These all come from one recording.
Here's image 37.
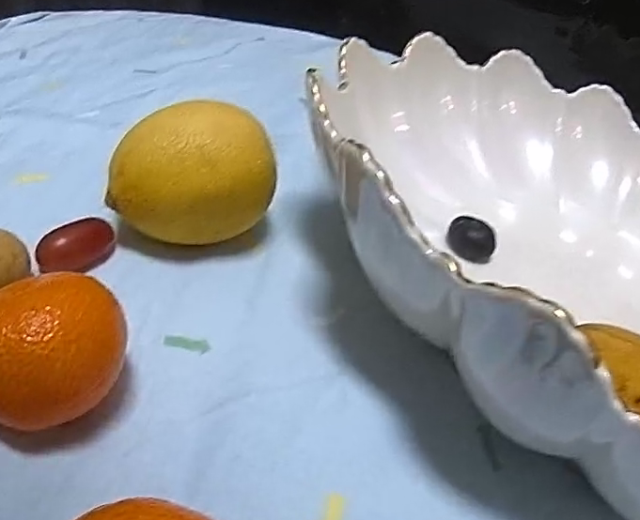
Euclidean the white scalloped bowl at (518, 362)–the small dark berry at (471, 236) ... 4.6 inches
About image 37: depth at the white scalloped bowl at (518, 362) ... 4.9 inches
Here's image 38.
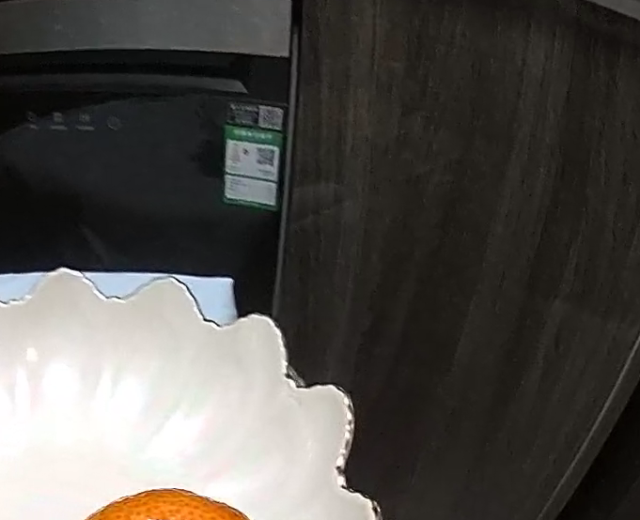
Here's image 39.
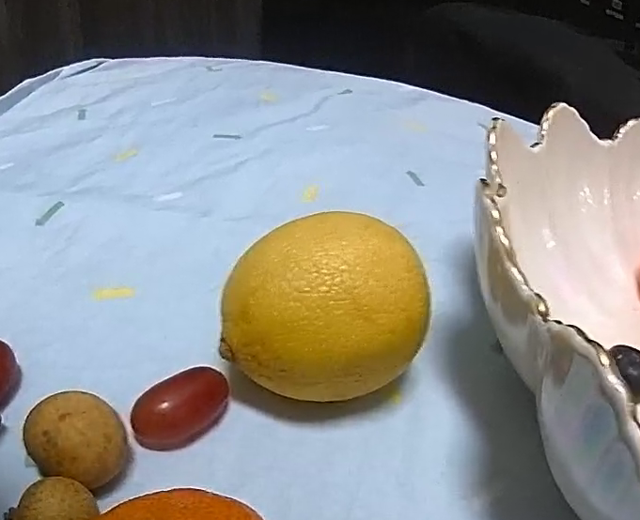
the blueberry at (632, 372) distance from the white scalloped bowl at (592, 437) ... 3.7 inches
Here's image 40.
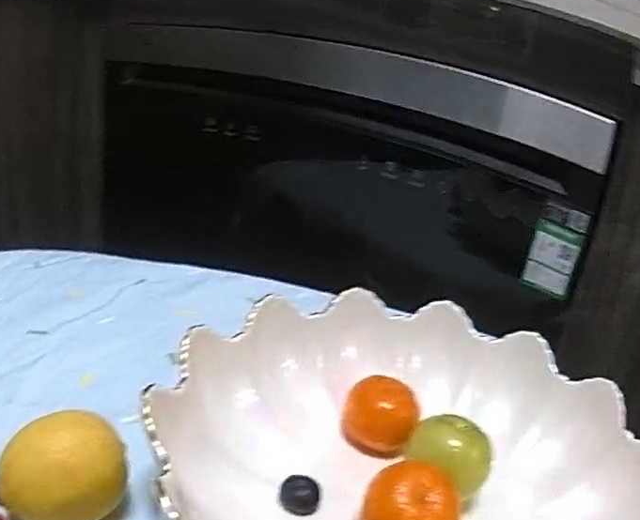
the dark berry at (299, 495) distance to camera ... 10.3 inches
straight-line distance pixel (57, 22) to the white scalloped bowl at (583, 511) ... 29.3 inches
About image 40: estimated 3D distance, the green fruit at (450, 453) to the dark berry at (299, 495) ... 3.1 inches
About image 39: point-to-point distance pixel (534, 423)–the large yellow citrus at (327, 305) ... 3.4 inches
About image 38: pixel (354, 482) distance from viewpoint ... 22.8 inches
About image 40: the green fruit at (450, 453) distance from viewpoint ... 10.7 inches
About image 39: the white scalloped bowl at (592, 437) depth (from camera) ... 4.2 inches
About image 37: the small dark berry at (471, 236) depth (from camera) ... 9.3 inches
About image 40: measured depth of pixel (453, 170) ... 21.3 inches
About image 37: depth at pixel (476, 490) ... 6.2 inches
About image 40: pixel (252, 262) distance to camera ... 26.7 inches
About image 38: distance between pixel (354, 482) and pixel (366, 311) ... 8.2 inches
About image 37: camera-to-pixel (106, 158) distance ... 10.0 inches
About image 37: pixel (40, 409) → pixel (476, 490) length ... 4.9 inches
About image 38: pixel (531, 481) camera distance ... 20.7 inches
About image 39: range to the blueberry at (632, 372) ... 7.2 inches
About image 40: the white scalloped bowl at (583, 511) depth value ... 11.2 inches
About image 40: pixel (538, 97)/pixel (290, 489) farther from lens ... Pixel (538, 97)
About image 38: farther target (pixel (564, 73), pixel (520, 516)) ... Pixel (520, 516)
